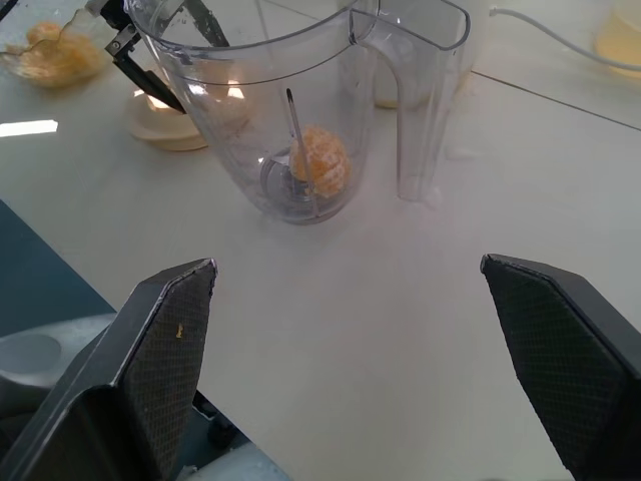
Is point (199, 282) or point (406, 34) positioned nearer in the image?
point (199, 282)

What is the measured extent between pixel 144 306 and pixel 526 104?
387 millimetres

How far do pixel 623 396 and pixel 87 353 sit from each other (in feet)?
0.269

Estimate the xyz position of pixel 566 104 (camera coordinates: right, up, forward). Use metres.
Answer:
(0.224, 0.121, 0.350)

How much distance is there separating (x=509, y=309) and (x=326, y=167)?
194 millimetres

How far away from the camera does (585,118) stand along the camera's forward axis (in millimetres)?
339

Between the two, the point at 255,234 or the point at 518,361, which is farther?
the point at 255,234

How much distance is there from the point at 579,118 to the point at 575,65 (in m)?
0.068

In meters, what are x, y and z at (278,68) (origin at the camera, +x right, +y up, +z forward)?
(-0.017, 0.077, 0.176)

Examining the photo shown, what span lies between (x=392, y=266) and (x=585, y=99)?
23.9cm

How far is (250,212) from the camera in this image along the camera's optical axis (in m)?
0.343

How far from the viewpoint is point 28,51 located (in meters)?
0.455

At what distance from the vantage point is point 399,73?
0.618 ft

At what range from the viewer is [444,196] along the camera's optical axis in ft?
1.050

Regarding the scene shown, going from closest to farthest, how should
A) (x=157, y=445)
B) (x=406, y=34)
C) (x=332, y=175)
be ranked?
(x=157, y=445) < (x=406, y=34) < (x=332, y=175)

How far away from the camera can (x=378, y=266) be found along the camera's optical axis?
0.299m

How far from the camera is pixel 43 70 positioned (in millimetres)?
438

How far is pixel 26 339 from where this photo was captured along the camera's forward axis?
39.0 centimetres

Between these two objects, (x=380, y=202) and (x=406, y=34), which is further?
(x=380, y=202)

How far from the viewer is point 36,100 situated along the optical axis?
0.473 meters

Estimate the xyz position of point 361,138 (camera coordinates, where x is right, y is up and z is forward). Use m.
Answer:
(0.031, 0.070, 0.275)

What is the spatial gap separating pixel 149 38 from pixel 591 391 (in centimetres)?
20.5

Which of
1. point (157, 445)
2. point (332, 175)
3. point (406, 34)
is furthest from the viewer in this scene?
point (332, 175)
